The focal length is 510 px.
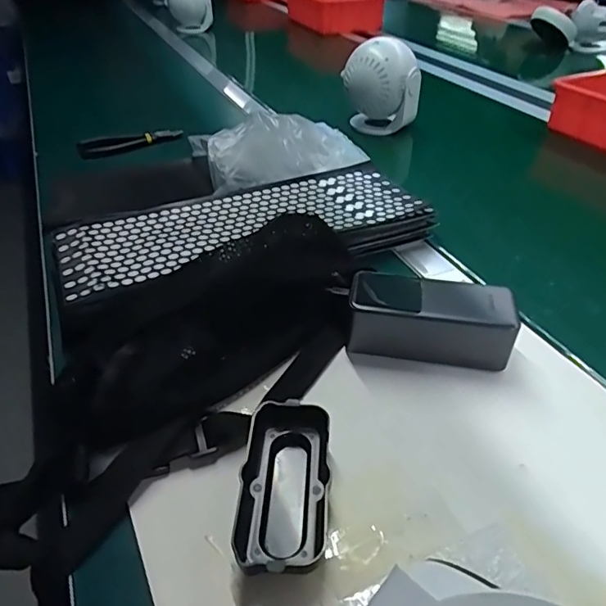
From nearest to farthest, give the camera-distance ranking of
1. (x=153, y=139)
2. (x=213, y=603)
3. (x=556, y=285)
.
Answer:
(x=213, y=603) → (x=153, y=139) → (x=556, y=285)

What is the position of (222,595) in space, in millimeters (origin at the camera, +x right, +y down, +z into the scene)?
(-45, 162, 282)

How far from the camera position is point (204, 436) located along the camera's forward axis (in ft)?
1.151

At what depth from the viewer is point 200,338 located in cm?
37.0

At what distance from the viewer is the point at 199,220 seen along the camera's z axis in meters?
0.525

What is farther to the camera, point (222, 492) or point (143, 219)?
point (143, 219)

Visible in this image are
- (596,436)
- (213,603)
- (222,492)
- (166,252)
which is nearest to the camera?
(213,603)

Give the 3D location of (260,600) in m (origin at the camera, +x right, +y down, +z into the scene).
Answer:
(-0.024, 0.163, 0.279)

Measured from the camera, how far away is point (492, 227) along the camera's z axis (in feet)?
3.099

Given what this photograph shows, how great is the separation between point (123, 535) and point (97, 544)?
0.015 m

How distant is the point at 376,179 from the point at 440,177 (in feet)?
1.147

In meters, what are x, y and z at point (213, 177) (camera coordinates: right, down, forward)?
(-0.102, -0.143, 0.578)

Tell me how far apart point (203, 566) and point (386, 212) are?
0.373m

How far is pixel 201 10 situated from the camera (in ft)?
4.541

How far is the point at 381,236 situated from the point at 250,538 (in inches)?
13.14

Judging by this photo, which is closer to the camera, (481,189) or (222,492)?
(222,492)

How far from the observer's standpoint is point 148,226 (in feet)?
1.686

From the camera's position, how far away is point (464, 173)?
900 mm

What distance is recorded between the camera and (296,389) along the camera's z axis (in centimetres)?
38.5

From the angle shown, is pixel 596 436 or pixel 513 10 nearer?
pixel 596 436

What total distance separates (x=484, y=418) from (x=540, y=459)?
45 millimetres

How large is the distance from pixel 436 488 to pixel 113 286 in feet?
0.993

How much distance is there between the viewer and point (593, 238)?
2.780ft
